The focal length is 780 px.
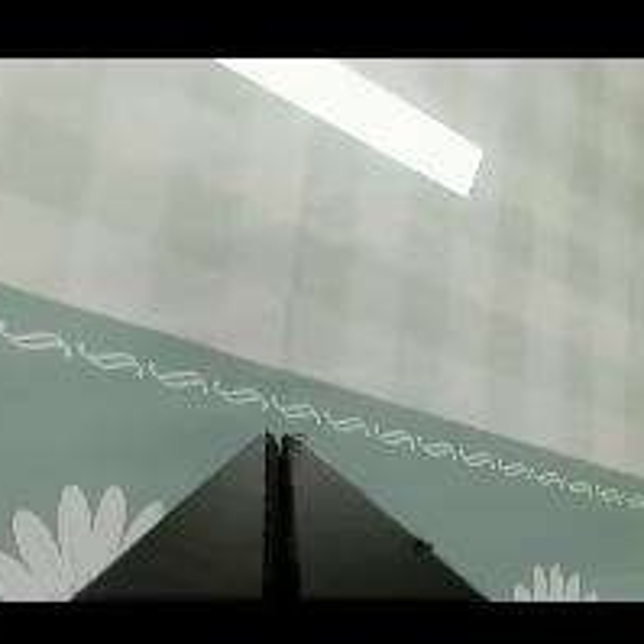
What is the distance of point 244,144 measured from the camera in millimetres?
392

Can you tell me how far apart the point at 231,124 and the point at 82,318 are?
0.418 ft

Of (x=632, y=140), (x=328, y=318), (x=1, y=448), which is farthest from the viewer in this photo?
(x=632, y=140)

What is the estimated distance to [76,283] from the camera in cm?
32.9

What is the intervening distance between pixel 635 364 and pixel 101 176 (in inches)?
16.64

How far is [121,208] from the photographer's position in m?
0.347

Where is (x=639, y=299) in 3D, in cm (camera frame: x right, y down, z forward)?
(24.1, -1.7, 60.2)

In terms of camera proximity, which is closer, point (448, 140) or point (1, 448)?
point (1, 448)

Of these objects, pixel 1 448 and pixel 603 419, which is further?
pixel 603 419

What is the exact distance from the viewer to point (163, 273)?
35.6 centimetres

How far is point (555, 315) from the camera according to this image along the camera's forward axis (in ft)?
1.752

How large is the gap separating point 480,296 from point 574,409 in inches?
4.50

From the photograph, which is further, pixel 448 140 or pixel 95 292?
pixel 448 140

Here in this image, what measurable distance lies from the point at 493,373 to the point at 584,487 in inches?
4.44

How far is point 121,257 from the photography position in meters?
0.344

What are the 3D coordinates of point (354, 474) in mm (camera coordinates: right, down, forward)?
(17, 80, 409)

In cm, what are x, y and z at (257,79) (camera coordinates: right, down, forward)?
(-3.3, -12.5, 40.2)

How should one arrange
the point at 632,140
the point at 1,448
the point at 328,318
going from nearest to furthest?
the point at 1,448
the point at 328,318
the point at 632,140

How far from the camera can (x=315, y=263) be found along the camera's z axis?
0.411m

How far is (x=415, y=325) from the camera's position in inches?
17.79

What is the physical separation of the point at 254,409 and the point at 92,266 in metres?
0.103

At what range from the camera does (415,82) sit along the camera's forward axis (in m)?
0.477

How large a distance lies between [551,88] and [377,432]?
297mm
